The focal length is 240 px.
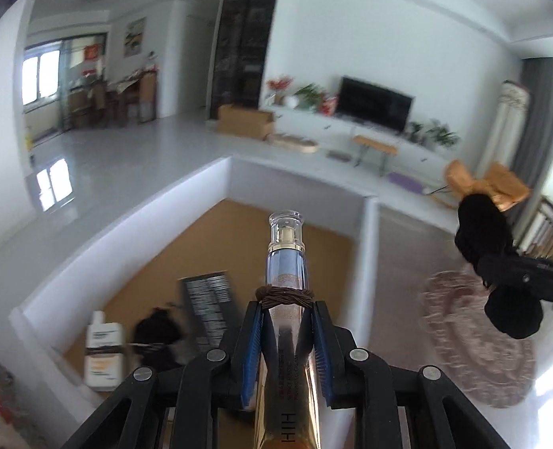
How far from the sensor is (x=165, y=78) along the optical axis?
3.26 m

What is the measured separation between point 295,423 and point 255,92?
3.43m

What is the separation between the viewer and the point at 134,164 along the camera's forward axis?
2.10 meters

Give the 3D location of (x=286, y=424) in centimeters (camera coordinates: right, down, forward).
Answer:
(0.3, 7.3, 6.8)

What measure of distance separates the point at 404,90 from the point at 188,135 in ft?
8.95

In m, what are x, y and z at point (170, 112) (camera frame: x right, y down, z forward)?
(-1.847, -2.003, 3.686)

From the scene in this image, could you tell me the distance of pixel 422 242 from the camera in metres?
0.51

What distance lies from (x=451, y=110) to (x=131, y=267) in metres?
3.29

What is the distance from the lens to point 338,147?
2.78m

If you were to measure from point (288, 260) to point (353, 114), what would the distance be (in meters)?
3.02

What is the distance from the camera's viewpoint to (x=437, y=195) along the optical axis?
2.13 metres

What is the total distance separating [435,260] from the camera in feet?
1.51

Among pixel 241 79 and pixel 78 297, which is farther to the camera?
pixel 241 79

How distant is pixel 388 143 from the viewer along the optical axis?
8.242 feet

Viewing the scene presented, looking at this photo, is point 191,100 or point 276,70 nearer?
point 276,70

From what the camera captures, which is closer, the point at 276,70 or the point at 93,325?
the point at 93,325

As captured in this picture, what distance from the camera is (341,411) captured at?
129 millimetres

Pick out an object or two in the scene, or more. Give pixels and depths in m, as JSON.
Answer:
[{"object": "white bottle", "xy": [104, 352], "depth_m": 0.200}, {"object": "white box", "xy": [364, 257], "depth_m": 0.282}, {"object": "black pouch", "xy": [155, 336], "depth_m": 0.199}, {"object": "gold cosmetic tube", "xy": [287, 376], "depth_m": 0.085}, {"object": "dark flat packet", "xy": [209, 301], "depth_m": 0.243}]
